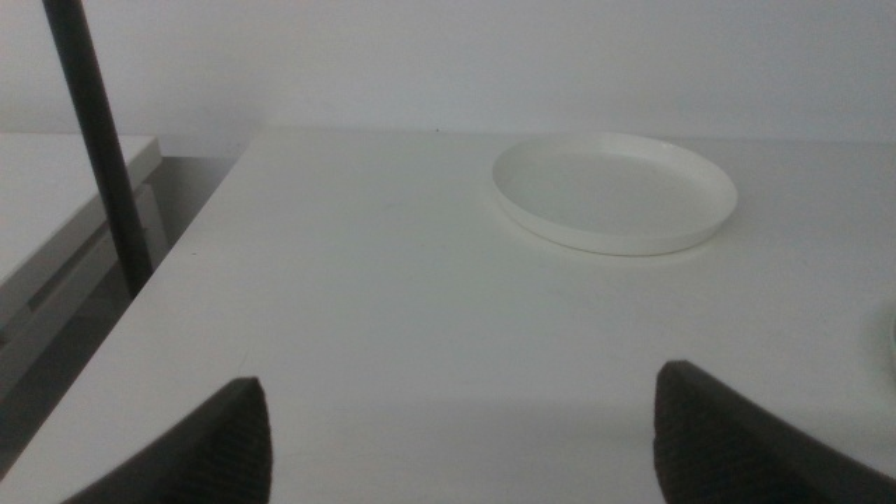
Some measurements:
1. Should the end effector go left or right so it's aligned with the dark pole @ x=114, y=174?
left
